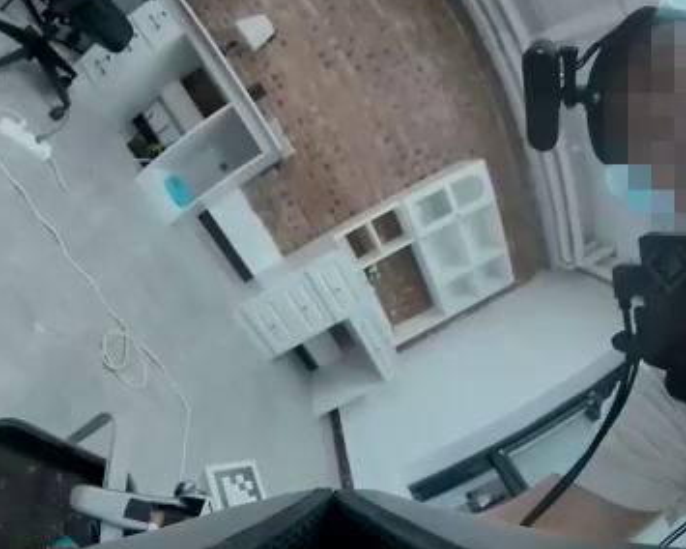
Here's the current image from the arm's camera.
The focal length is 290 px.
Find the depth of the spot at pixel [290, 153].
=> 2007 mm.
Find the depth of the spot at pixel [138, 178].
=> 1396 mm.
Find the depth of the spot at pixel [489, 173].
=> 2306 mm.
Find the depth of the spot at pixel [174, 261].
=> 1338 mm.
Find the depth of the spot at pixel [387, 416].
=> 2011 mm.
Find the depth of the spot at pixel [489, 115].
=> 2180 mm.
